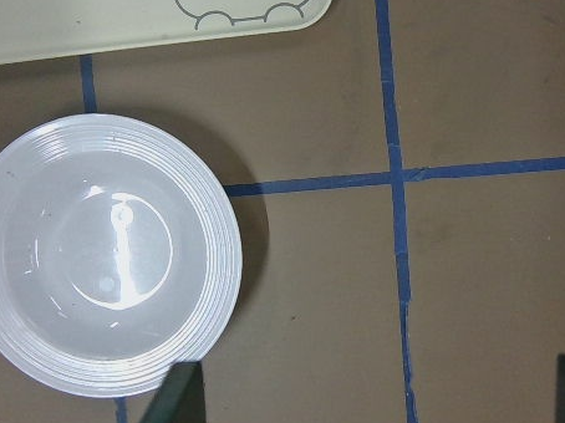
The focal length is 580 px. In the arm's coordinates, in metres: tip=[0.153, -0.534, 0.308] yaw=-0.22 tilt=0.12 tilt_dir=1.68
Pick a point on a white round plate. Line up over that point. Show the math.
White round plate: at (102, 255)
Where the gripper would land: (365, 233)
Error right in the image ≈ -0.218 m
Error up in the image ≈ -0.015 m
Image right, in the arm's axes = (cos(yaw), sin(yaw)) = (cos(-0.22), sin(-0.22)) = (0.976, -0.218)
Image up, in the arm's axes = (-sin(yaw), cos(yaw)) = (0.218, 0.976)
Move = error right × image right + error up × image up = -0.218 × (0.976, -0.218) + (-0.015) × (0.218, 0.976) = (-0.216, 0.033) m
Target = tip + move = (0.153, -0.534) + (-0.216, 0.033) = (-0.063, -0.501) m
Length of the move = √((-0.216)² + 0.033²) = 0.219 m
Already lined up (within 0.02 m)? 0.219 ≥ 0.02, so no
